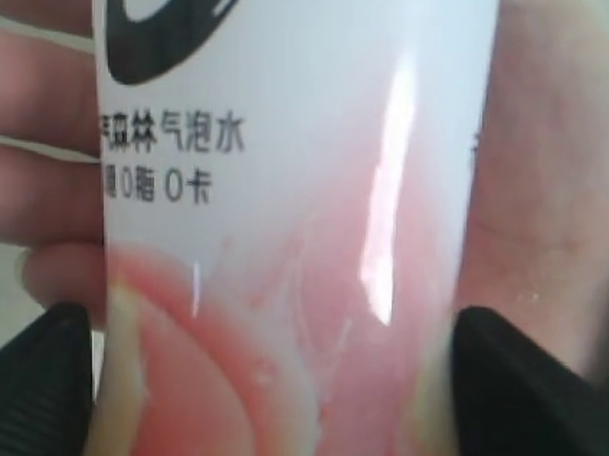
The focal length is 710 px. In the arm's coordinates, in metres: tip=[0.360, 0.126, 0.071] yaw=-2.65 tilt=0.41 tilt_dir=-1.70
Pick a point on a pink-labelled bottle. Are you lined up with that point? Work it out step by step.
Pink-labelled bottle: at (295, 2)
Spot straight below the gripper: (266, 348)
Offset right in the image ≈ -0.006 m (as if seen from straight overhead; perspective puts the point's pixel right of the landing spot)
Offset up in the image ≈ 0.052 m
Image right, in the arm's axes = (cos(yaw), sin(yaw)) = (cos(-2.65), sin(-2.65)) = (-0.882, -0.472)
Image up, in the arm's axes = (-sin(yaw), cos(yaw)) = (0.472, -0.882)
Move = offset right × image right + offset up × image up = -0.006 × (-0.882, -0.472) + 0.052 × (0.472, -0.882) = (0.030, -0.043) m
Target = tip + move = (0.360, 0.126) + (0.030, -0.043) = (0.390, 0.083) m
Length of the move = √(0.030² + (-0.043)²) = 0.052 m
Lined up (within 0.02 m)? 0.052 ≥ 0.02, so no
